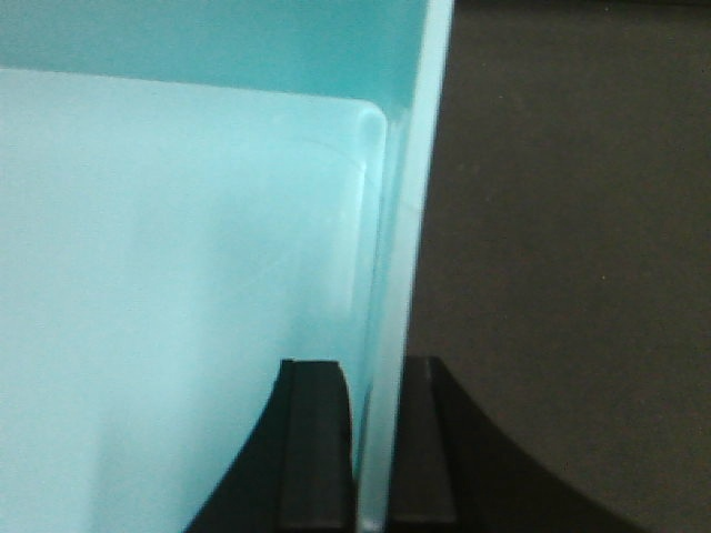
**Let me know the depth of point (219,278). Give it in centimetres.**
Roughly 20.2 cm.

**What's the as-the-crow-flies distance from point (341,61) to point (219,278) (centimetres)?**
~8.8 cm

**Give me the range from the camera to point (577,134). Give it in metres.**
Looks like 0.616 m.

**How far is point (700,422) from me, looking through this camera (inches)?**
17.1 in or so.

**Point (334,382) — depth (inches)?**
Roughly 4.0 in from the viewpoint.

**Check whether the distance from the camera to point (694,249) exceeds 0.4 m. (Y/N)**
Y

